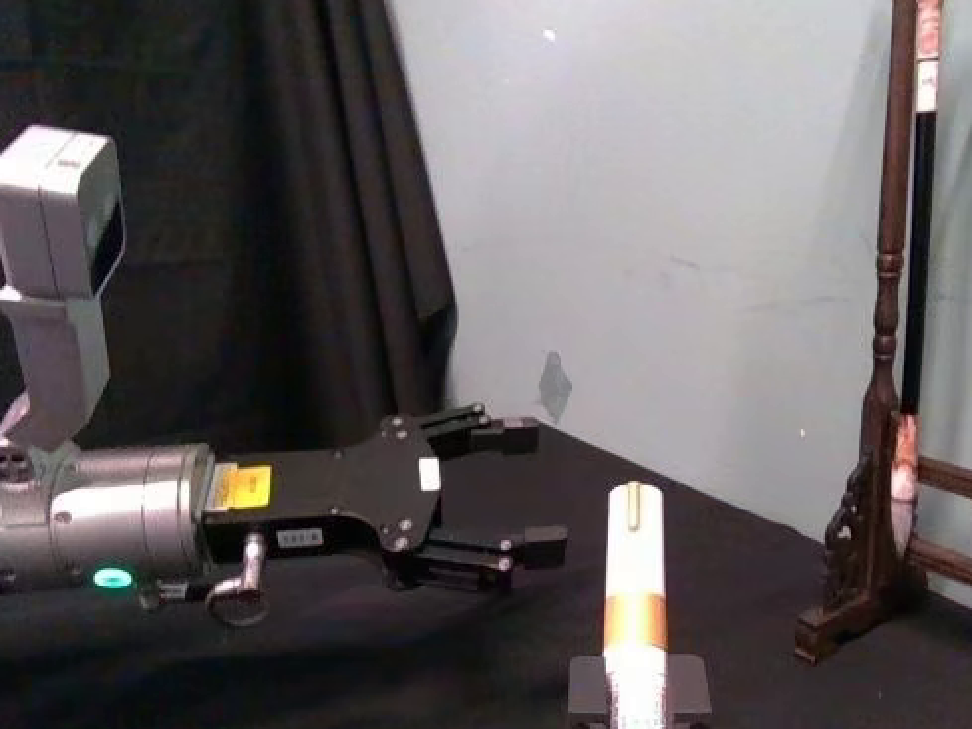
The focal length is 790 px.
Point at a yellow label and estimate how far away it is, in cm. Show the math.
Position in the image: (263, 485)
Edges: (213, 486), (271, 486)
Apparent span = 271 - 213 = 58 px
Actual span ≈ 2.3 cm
Depth = focal length × actual span / apparent span = 790 × 2.3 / 58 = 31.3 cm
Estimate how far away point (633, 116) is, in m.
0.61
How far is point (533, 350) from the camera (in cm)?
83.0
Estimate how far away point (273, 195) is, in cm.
89.1
